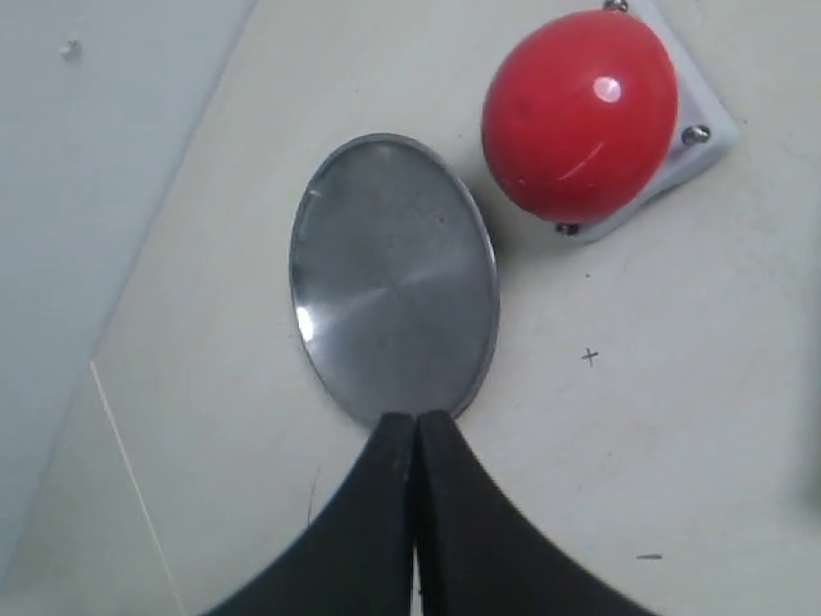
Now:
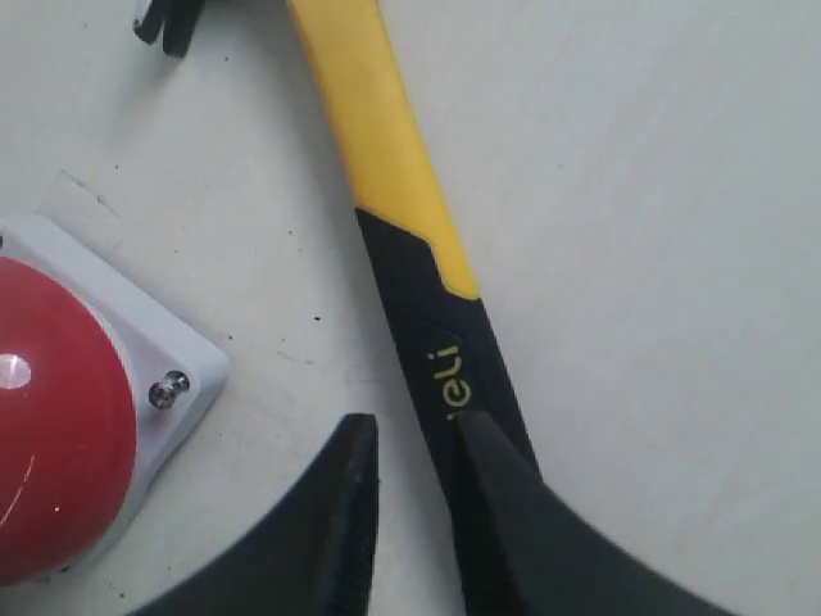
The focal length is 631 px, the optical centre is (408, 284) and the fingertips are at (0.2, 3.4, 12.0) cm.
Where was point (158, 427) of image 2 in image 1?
[676, 159]
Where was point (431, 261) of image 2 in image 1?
out of view
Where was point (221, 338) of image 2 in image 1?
[739, 120]
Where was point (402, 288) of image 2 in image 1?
out of view
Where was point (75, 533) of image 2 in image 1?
[594, 205]
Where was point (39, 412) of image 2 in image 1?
[614, 120]
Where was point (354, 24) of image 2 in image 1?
out of view
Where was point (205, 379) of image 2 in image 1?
[720, 140]
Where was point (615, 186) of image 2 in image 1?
out of view
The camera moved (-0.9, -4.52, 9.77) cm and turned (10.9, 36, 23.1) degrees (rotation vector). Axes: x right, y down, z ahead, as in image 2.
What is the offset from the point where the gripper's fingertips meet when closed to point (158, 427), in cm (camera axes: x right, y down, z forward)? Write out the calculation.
Same point in image 1: (676, 159)
Lens distortion: small
With the camera's turn undone = (676, 159) rotated by (-10.9, -36, -23.1) degrees = (228, 274)
Shift in y = 274 - 427 = -153 px
Pixels from centre = 274 - 284 = -10 px
Depth = (focal length × move down - pixels from centre × move ahead) / shift = (631 × (-4.52) - (-10) × 9.77) / (-153) = (-2852.12 - (-97.7)) / (-153) = -2754.42 / (-153) = 18.0 cm
Right of the camera = (x - centre x) × depth / focal length = (158 - 408) × 18.0 / 631 = -7.1 cm
Down from the camera = (y - centre y) × depth / focal length = (427 - 284) × 18.0 / 631 = 4.1 cm
Offset = (right, down, depth) - fingertips = (-7.1, 4.1, 18.0) - (0.2, 3.4, 12.0) = (-7.3, 0.7, 6.0) cm
Would closing now pinch that exact spot? no
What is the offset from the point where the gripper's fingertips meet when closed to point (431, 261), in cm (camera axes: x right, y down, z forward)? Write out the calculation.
Same point in image 1: out of view, so can't triangulate
Depth ≈ 17.7 cm
Right of the camera = (x - centre x) × depth / focal length = (431 - 408) × 17.7 / 631 = 0.6 cm
Down from the camera = (y - centre y) × depth / focal length = (261 - 284) × 17.7 / 631 = -0.6 cm
Offset = (right, down, depth) - fingertips = (0.6, -0.6, 17.7) - (0.2, 3.4, 12.0) = (0.4, -4.0, 5.7) cm
Would closing now pinch that exact spot? no
